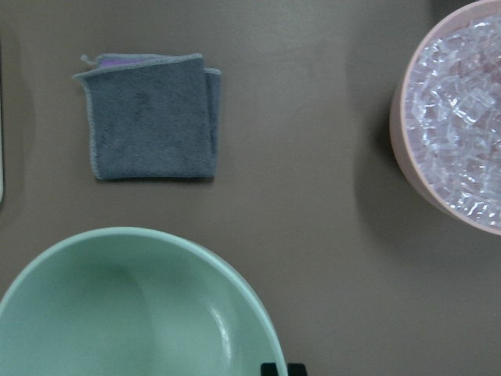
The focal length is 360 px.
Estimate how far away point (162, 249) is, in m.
0.174
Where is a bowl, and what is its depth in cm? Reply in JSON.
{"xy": [455, 176], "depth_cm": 33.3}
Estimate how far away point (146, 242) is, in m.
0.170
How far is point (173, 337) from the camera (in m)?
0.200
